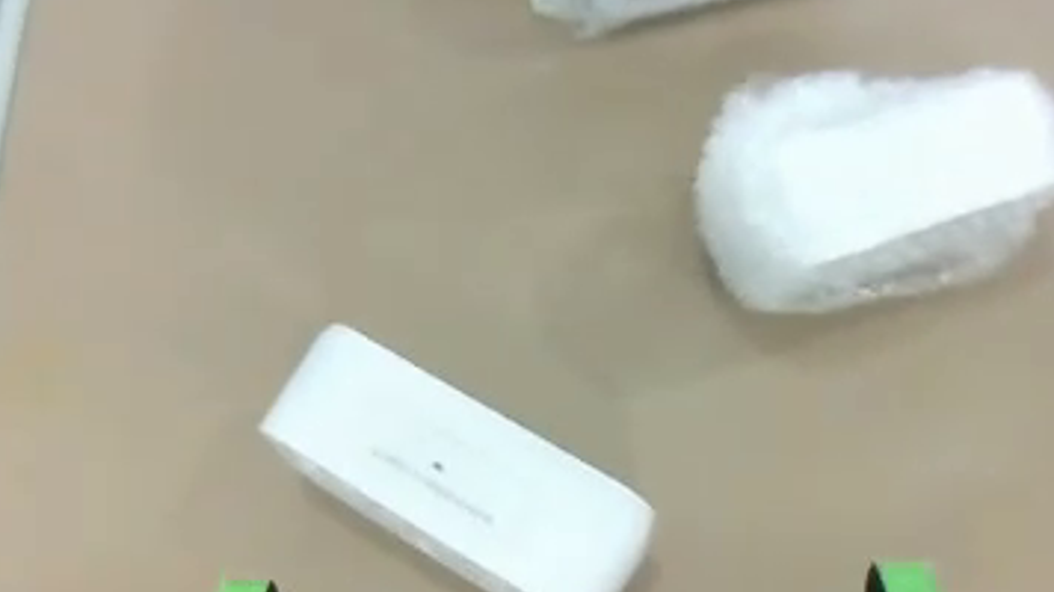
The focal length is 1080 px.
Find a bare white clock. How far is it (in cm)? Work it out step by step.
Location: (457, 481)
Edges: (285, 381), (627, 581)
Size in the image = √((627 - 285)² + (581 - 381)²) = 396 px
Physical size ≈ 13.6 cm
Depth = focal length · physical size / size in the image = 1080 · 13.6 / 396 = 37.1 cm
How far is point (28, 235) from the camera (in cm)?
47.7
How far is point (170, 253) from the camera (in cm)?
47.1
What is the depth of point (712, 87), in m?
0.507
